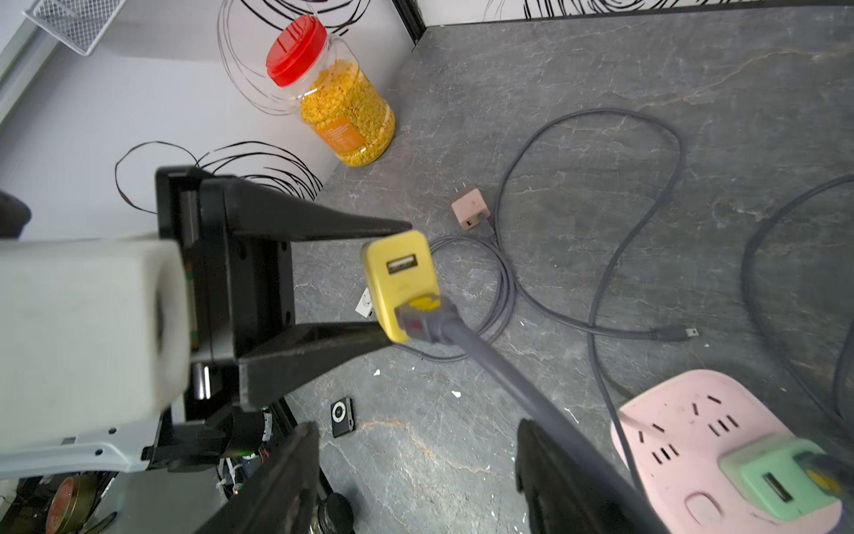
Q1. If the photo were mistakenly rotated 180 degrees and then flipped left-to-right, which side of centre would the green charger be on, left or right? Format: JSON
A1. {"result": "right"}

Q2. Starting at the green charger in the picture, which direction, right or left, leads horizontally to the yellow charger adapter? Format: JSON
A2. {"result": "left"}

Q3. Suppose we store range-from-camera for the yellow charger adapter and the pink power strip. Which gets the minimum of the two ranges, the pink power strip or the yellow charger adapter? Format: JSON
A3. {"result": "the yellow charger adapter"}

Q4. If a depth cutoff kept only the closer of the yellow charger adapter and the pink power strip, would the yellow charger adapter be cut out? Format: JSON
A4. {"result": "no"}

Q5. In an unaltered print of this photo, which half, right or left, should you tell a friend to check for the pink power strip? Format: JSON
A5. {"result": "right"}

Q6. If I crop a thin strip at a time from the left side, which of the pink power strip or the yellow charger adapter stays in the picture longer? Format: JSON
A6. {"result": "the pink power strip"}

